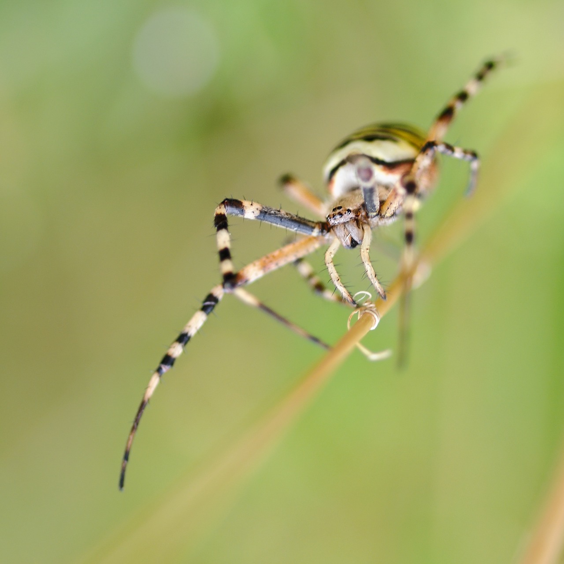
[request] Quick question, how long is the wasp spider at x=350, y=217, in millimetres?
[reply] ~36 millimetres
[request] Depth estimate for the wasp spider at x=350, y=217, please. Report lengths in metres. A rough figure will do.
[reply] ~0.05 metres
